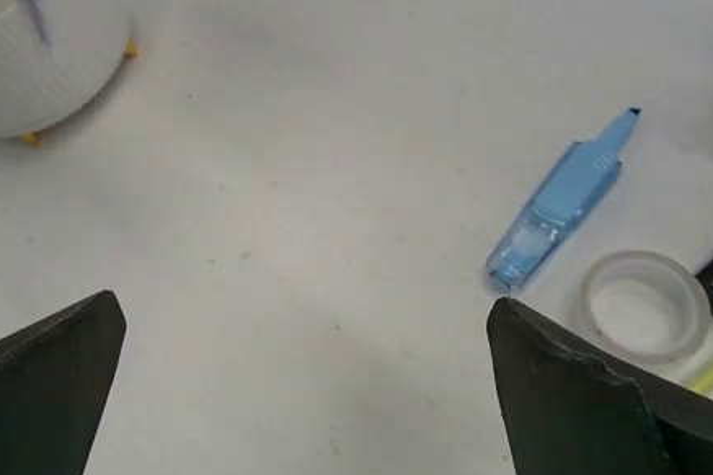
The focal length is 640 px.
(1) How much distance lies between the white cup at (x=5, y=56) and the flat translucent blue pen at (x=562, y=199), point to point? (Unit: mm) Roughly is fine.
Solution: It comes to 303 mm.
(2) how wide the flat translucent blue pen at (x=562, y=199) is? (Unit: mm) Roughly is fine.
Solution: 26 mm
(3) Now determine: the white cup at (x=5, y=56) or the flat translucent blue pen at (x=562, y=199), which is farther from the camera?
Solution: The white cup is deeper.
